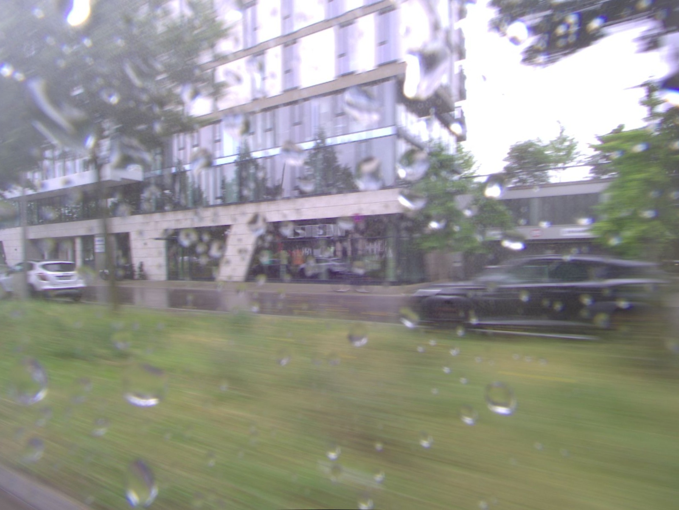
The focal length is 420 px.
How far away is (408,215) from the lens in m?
20.7

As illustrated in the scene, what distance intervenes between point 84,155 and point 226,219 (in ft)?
57.0

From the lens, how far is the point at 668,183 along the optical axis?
438 cm

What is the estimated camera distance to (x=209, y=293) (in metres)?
18.6

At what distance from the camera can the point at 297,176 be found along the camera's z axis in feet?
91.9

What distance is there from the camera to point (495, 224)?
24054mm

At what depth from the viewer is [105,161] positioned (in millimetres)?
9473

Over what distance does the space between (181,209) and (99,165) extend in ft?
63.5

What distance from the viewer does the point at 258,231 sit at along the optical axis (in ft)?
79.9

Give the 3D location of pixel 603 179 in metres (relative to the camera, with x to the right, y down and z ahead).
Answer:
(18.83, -5.15, 30.45)

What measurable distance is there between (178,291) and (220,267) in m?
5.89

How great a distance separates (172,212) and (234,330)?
2393 cm

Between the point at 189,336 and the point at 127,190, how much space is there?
32595mm

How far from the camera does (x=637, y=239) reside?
16.7 metres

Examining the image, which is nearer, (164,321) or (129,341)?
(129,341)

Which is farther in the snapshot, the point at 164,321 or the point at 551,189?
the point at 551,189

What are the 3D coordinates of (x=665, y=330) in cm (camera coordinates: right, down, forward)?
(338, 75, 442)

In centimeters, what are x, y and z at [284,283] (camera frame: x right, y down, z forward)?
(-307, 154, 2304)

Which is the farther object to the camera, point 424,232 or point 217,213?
point 217,213

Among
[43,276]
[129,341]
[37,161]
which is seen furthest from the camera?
[43,276]

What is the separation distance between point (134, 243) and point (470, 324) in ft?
94.2

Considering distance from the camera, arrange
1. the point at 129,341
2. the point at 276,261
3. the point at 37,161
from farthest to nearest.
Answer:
the point at 276,261, the point at 37,161, the point at 129,341

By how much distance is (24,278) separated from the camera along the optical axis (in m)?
14.2
